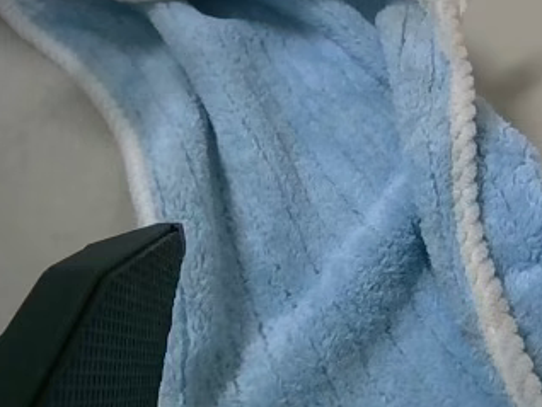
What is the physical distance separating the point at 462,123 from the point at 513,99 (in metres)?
0.079

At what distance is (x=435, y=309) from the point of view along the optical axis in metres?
0.182

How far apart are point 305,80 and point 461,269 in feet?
0.354

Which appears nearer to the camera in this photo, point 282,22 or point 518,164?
point 518,164

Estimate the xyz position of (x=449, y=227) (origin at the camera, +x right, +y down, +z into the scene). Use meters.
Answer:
(0.048, 0.006, 0.180)

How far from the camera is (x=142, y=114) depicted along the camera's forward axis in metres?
0.251

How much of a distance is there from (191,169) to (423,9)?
9.5cm

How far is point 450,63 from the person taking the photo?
20.3 cm

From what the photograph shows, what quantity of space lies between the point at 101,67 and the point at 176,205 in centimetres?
8.9

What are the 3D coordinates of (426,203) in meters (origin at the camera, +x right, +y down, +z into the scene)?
(0.044, 0.000, 0.189)

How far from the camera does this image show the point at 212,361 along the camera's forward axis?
0.585 ft

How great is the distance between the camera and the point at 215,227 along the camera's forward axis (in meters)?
0.211

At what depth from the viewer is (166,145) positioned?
9.23 inches

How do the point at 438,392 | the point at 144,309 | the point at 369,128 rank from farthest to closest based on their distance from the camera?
1. the point at 369,128
2. the point at 438,392
3. the point at 144,309

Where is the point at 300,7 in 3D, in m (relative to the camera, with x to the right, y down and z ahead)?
(0.012, -0.078, 0.265)

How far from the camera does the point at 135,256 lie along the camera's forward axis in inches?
3.39

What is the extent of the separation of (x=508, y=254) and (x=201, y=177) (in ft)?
0.331

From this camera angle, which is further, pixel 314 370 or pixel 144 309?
pixel 314 370

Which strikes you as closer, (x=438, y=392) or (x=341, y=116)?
(x=438, y=392)

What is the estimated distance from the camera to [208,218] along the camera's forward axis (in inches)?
8.34

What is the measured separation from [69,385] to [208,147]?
0.564 ft

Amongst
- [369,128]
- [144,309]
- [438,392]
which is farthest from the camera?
[369,128]

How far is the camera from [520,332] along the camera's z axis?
161 millimetres
